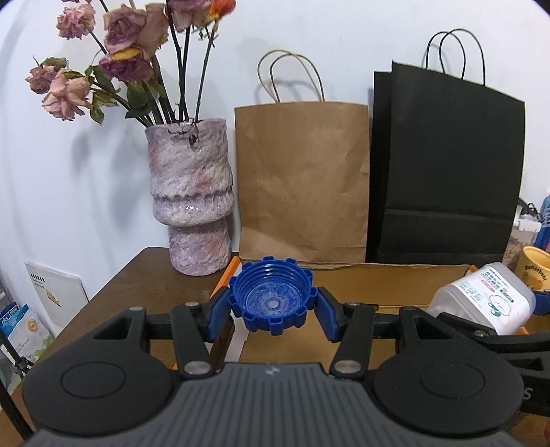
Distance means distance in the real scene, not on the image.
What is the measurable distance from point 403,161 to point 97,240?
0.68 metres

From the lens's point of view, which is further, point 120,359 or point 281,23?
point 281,23

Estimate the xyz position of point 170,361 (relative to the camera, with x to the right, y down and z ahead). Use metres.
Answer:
(-0.115, 0.146, 0.242)

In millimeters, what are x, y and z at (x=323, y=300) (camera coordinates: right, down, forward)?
(26, 36, 128)

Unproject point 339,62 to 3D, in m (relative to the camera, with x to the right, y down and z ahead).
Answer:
(0.108, -0.273, 0.345)

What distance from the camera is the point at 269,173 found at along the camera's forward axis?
0.38m

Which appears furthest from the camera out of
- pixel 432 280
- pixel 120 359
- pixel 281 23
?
pixel 281 23

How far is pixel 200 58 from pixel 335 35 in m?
0.23

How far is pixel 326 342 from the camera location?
0.27 meters

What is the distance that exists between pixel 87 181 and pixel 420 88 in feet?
2.24

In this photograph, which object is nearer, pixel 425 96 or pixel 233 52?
pixel 425 96

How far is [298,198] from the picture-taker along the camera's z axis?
1.232ft

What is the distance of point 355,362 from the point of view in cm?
6.1

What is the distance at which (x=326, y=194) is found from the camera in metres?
0.36

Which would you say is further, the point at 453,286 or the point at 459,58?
the point at 459,58

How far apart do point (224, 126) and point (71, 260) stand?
2.141 feet

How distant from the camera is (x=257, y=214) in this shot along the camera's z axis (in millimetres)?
412

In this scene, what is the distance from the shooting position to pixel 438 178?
292mm

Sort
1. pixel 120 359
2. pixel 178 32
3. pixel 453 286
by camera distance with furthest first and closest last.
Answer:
pixel 178 32
pixel 453 286
pixel 120 359

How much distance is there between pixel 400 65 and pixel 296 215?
0.27 m

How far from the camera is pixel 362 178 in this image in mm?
357

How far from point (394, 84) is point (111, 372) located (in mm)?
361

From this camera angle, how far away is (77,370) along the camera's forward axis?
0.04 metres
